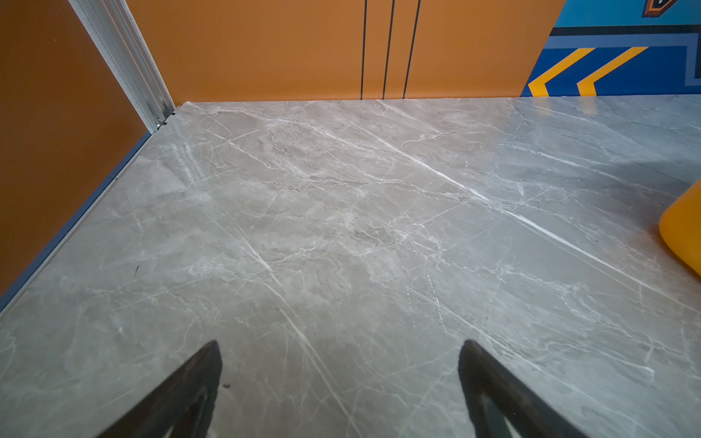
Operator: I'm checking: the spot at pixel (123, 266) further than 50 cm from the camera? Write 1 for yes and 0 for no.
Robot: 0
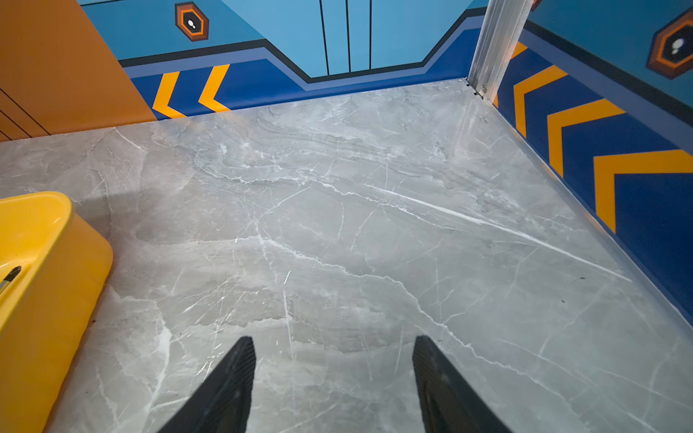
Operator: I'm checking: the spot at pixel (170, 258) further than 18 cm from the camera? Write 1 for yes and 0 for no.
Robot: 1
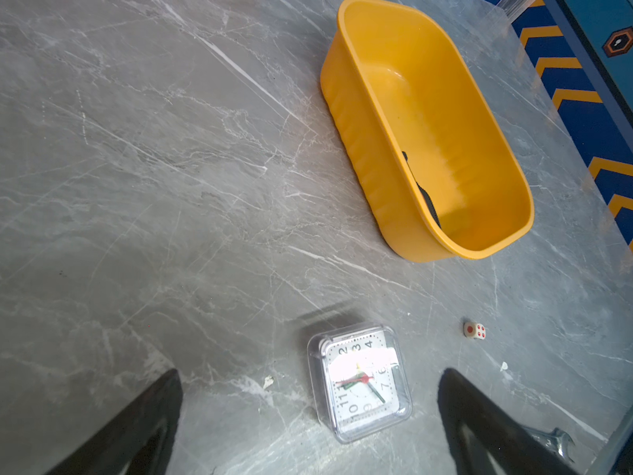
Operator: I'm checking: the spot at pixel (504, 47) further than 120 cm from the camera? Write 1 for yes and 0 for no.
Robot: 0
